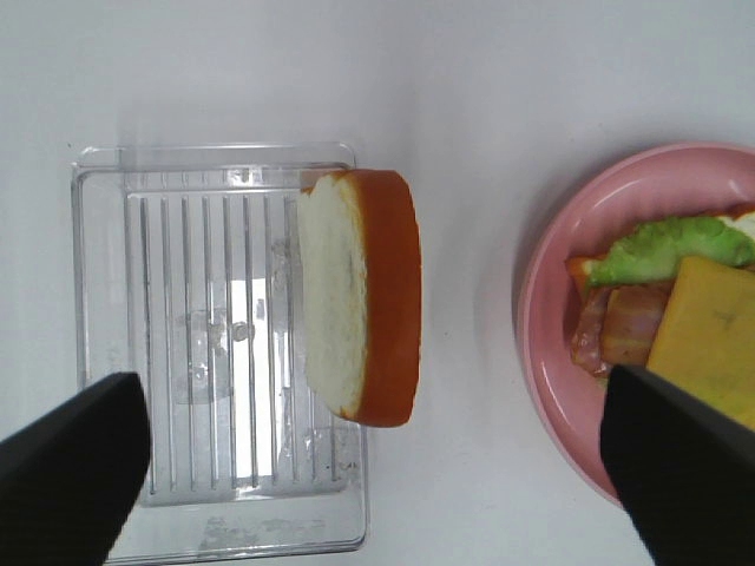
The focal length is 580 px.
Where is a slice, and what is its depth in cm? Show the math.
Pixel: (358, 224)
Edges: (356, 170), (368, 423)
Span in pixels = √((368 - 356)² + (423 - 170)²) = 253 px
Physical span ≈ 9.3 cm
Depth = focal length · physical span / span in pixels = 580 · 9.3 / 253 = 21.3 cm
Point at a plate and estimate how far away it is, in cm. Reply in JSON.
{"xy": [682, 177], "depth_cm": 33.5}
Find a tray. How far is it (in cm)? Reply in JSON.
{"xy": [186, 238], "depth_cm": 32.3}
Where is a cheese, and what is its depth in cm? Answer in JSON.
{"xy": [703, 347], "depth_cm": 30.9}
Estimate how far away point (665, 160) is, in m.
0.323
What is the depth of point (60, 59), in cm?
31.9
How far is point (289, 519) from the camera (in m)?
0.305
